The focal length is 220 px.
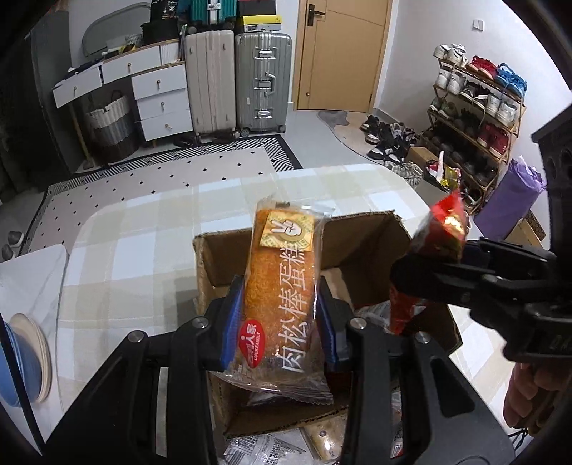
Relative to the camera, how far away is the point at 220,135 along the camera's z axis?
1381 mm

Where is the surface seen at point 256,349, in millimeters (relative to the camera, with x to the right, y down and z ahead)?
(-9, 50, 78)

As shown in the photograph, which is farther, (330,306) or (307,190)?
(307,190)

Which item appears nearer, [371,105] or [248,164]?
[248,164]

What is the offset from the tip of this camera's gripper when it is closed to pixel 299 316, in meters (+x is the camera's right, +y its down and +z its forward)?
(0.009, 0.003, -0.045)

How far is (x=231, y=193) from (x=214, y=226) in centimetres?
7.7

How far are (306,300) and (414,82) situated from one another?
232.2cm

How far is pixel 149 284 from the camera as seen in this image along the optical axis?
252 millimetres

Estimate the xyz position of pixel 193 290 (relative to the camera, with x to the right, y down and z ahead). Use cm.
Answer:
(-10.8, 8.4, 25.5)

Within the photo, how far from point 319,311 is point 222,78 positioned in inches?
55.05

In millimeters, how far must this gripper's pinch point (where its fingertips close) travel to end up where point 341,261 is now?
174

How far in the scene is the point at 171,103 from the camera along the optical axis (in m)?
1.097

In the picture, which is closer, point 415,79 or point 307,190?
point 307,190

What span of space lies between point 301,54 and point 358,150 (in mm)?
1039

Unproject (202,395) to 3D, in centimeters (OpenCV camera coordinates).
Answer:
(-2.0, 4.4, 4.1)

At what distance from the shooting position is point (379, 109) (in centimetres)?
207.9

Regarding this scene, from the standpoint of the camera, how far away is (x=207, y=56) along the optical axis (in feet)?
3.098

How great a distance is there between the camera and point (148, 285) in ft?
0.824

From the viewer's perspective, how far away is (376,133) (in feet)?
5.178

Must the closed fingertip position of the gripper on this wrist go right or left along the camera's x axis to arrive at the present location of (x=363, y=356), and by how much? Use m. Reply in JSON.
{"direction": "right", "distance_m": 0.026}

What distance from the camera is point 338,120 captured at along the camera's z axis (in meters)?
1.855

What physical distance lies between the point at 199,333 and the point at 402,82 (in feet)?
8.119

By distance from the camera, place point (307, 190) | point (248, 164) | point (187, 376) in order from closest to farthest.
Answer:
point (187, 376), point (307, 190), point (248, 164)

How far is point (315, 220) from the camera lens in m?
0.110

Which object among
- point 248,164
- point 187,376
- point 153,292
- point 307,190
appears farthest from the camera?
point 248,164

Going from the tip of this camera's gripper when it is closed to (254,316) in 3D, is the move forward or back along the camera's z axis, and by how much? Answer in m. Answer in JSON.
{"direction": "back", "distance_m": 0.044}

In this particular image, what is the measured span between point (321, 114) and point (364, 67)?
0.751 m
